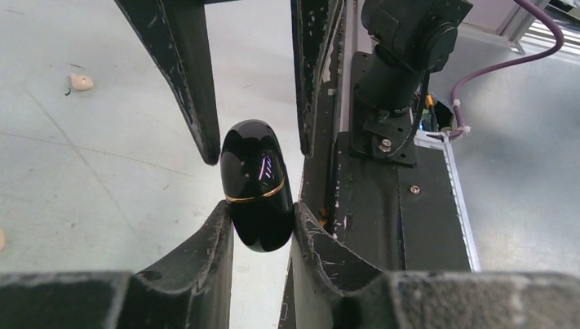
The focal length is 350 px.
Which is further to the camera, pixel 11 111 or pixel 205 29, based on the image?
pixel 11 111

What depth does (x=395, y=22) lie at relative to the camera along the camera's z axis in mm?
324

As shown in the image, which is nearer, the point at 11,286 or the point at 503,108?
the point at 11,286

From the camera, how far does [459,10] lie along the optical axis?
31.0 cm

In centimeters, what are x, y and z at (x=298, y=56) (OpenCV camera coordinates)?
(0.3, -3.8, 12.4)

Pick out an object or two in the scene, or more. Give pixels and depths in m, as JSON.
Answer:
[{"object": "glossy black charging case", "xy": [254, 187], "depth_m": 0.115}]

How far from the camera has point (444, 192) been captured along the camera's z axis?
35.2 centimetres

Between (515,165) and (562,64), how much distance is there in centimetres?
34.0

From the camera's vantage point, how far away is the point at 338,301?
0.049 metres

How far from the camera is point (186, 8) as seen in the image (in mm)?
128

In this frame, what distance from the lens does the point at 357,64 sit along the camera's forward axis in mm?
469

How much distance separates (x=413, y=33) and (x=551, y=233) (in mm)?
234

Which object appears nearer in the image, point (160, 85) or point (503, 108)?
point (160, 85)

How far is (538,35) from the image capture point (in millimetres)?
678

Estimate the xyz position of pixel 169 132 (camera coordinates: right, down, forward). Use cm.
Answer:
(-11.8, -3.1, 33.7)

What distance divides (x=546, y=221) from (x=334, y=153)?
0.725 feet

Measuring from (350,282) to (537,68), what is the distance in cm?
67.4

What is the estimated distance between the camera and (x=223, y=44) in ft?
1.511
